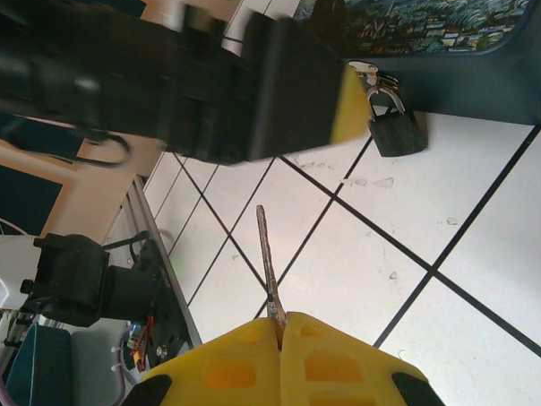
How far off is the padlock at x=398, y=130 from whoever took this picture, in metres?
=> about 0.227 metres
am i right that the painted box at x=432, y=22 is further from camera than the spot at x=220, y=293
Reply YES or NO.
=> NO
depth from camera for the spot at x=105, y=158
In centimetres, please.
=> about 65.7 centimetres
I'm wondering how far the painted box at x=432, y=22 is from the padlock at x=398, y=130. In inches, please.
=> about 2.8 inches
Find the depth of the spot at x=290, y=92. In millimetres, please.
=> about 146 millimetres
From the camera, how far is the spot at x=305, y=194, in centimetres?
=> about 30.9 centimetres
